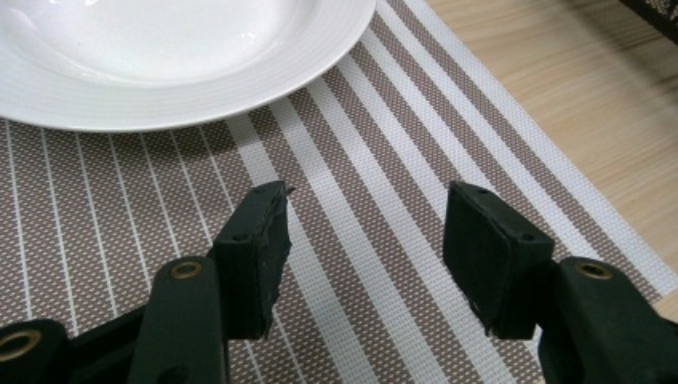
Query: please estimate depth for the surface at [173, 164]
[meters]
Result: 0.153m
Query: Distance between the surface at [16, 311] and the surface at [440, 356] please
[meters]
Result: 0.150m
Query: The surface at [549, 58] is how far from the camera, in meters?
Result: 0.214m
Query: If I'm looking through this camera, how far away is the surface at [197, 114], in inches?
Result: 4.9in
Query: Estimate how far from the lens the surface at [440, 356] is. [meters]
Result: 0.126m
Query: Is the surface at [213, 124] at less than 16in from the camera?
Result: yes
